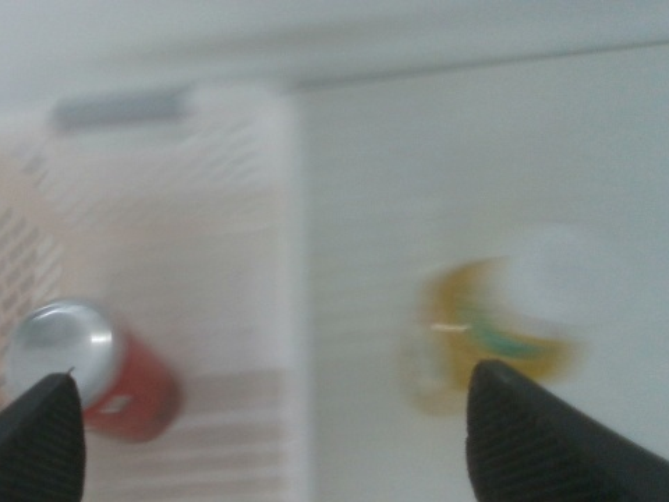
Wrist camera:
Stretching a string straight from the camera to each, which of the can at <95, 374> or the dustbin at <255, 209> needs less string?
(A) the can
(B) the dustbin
A
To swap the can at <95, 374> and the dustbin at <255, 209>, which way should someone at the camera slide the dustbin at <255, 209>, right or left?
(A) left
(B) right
A
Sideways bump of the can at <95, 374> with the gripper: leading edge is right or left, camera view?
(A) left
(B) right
A
